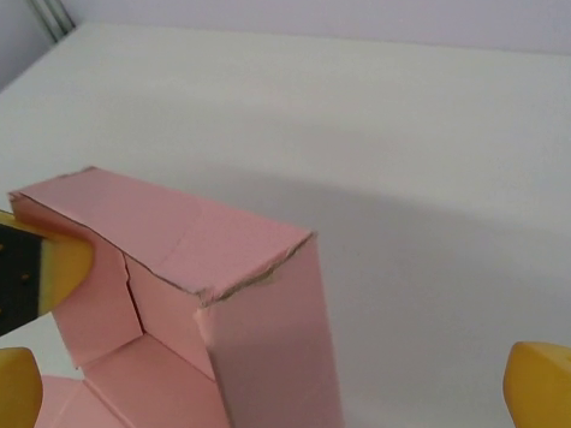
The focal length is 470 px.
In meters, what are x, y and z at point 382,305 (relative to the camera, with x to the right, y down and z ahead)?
(0.067, 0.063, 0.332)

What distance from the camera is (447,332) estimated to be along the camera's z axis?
12.28 inches

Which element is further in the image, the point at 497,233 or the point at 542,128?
the point at 542,128

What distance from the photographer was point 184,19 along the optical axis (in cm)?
62.4

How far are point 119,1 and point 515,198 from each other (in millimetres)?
581

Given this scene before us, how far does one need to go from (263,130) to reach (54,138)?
255mm

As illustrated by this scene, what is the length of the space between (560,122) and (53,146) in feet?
1.69

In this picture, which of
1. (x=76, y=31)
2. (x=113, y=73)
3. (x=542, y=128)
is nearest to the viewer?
(x=542, y=128)

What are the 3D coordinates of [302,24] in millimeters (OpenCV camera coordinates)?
(20, -227, 552)

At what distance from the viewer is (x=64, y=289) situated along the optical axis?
22.1 cm

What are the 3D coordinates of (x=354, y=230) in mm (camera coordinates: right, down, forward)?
(54, 12, 376)

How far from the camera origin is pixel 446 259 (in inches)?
13.60

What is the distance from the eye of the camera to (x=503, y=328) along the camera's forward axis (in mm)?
307

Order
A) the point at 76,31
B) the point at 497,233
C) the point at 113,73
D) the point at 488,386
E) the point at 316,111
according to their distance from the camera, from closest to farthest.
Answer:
1. the point at 488,386
2. the point at 497,233
3. the point at 316,111
4. the point at 113,73
5. the point at 76,31

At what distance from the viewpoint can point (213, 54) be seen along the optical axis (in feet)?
1.92

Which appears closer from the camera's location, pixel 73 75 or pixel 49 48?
pixel 73 75

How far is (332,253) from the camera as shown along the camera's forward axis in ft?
1.20

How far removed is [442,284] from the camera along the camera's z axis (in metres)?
0.33

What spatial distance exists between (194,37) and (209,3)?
56 mm

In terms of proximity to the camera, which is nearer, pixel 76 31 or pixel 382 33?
pixel 382 33

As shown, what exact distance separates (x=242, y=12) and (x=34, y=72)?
319 millimetres

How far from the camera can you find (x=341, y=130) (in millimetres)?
451

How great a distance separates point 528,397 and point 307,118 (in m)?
0.40
